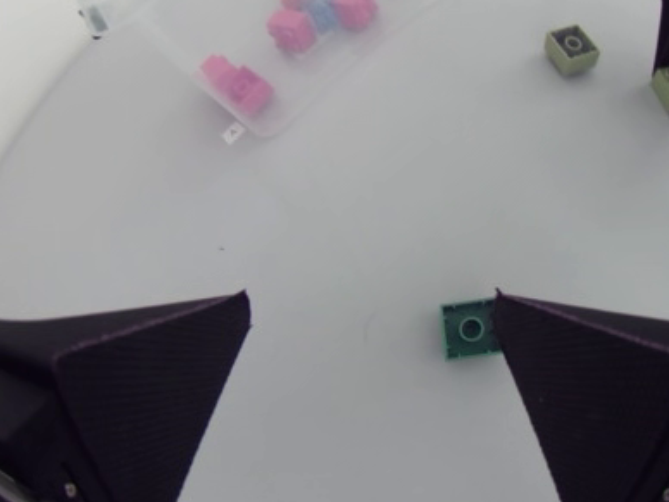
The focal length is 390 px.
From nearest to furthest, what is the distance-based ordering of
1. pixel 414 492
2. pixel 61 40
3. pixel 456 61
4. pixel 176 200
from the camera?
pixel 414 492 → pixel 456 61 → pixel 176 200 → pixel 61 40

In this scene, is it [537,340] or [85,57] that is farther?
[85,57]

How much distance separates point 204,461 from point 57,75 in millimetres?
567

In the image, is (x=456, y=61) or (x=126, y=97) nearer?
(x=456, y=61)

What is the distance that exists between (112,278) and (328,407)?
0.712 ft

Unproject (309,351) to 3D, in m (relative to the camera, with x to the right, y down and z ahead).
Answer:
(-0.016, 0.064, 0.243)

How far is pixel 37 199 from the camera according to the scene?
1.255 ft

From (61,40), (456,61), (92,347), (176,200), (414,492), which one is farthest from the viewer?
(61,40)

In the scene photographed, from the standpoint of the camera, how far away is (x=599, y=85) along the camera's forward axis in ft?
0.735

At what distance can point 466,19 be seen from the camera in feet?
0.885

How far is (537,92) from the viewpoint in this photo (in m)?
0.238

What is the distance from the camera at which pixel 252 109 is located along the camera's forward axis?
26.9cm

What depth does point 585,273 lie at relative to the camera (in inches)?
8.00

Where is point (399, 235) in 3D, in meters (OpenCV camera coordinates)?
(0.041, -0.010, 0.244)

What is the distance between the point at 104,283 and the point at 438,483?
0.307 meters

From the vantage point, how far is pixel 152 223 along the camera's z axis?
0.307 metres

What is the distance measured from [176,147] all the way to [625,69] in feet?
1.269

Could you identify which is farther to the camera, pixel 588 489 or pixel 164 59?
pixel 164 59

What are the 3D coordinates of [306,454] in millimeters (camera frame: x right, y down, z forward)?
(-20, 131, 227)

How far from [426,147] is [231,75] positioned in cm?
13.8

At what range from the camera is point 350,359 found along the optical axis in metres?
0.234

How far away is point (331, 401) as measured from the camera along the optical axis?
0.760ft

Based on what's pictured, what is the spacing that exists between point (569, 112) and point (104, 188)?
16.36 inches
